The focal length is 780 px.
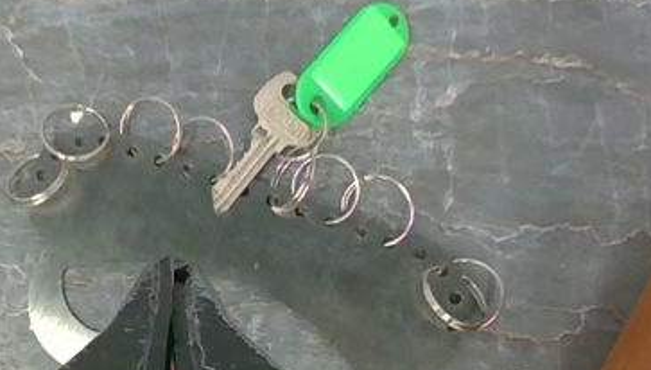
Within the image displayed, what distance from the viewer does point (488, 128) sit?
0.903 ft

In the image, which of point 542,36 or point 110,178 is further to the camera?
point 542,36

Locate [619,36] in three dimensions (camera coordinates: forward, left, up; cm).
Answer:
(28.7, -9.8, 5.1)

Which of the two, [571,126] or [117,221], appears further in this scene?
[571,126]

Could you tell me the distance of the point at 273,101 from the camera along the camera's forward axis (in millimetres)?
267

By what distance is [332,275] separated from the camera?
259 mm

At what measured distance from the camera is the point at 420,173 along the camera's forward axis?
0.885ft

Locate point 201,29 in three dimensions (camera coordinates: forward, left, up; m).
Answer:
(0.273, 0.044, 0.055)

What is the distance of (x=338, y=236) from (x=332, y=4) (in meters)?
0.083

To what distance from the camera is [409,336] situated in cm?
25.8

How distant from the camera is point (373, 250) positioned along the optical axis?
26.2cm

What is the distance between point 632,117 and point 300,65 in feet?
0.366

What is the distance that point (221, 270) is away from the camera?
0.839 feet

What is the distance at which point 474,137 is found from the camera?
27.4 cm

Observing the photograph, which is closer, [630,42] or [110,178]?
[110,178]

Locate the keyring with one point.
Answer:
(320, 114)

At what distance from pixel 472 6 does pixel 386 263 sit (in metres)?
0.096

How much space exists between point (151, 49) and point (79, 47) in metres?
0.026
